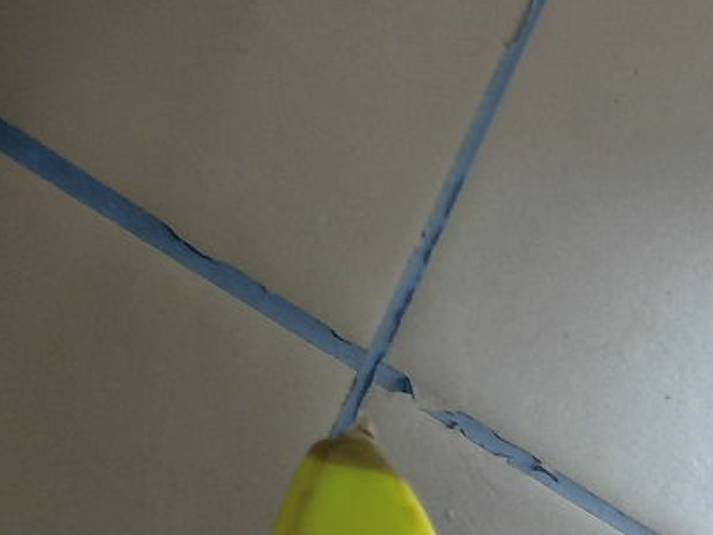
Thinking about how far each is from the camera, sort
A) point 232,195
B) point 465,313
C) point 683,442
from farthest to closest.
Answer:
point 683,442
point 465,313
point 232,195

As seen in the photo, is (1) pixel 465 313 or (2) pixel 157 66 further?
(1) pixel 465 313

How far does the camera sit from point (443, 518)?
39.7 centimetres

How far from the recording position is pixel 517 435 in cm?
42.2

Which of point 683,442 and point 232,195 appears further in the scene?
point 683,442

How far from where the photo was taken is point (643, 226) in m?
0.46

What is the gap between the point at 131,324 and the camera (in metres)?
0.30

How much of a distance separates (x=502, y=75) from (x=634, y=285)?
146mm

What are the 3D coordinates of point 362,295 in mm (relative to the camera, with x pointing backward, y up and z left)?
(-359, -12, -3)

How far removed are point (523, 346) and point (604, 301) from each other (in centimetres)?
6.2

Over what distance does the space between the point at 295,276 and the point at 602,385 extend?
0.20 metres

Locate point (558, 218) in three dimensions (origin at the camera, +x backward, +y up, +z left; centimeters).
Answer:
(-42.6, 2.4, -10.1)

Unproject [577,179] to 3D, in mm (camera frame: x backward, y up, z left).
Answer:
(-431, 44, -111)

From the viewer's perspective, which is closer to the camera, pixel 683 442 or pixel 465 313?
pixel 465 313

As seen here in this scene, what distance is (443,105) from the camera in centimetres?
37.7

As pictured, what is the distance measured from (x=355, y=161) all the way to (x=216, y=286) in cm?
8.3

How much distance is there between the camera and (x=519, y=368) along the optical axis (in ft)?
1.37

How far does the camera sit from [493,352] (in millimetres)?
407

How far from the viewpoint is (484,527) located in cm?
41.3

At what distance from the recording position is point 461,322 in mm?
394

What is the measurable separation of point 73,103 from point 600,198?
0.28 meters

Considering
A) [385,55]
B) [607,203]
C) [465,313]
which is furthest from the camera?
[607,203]
